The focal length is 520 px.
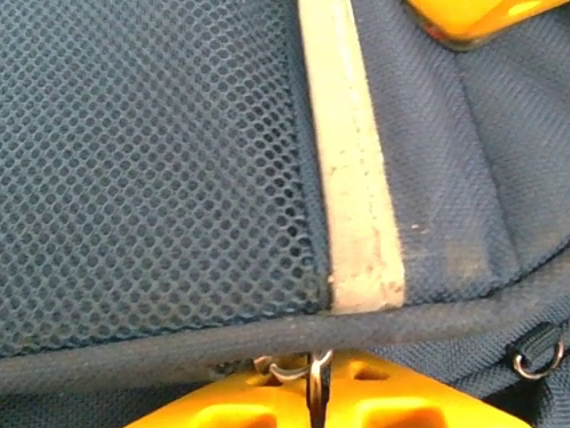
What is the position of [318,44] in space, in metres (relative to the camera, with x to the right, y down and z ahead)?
(0.005, -0.025, 0.077)

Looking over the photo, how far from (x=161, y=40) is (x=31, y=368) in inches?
2.04

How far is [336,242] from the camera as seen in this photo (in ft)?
0.23

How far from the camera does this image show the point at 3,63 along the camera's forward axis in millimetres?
87

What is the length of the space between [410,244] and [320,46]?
32mm

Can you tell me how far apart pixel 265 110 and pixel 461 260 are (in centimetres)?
3.6

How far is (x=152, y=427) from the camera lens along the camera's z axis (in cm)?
6.9

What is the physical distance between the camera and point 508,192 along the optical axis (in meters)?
0.08

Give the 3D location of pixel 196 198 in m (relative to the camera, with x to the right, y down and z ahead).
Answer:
(-0.013, -0.002, 0.076)

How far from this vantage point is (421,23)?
0.08 meters

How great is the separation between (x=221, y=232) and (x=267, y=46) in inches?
1.24

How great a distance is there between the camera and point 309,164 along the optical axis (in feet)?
0.24

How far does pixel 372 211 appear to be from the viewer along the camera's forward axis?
71 mm

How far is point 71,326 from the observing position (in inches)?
2.82

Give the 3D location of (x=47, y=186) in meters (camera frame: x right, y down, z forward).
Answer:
(-0.035, -0.004, 0.078)

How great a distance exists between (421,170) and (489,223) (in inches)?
0.50

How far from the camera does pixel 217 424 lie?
0.07 meters

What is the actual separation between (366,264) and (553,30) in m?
0.05
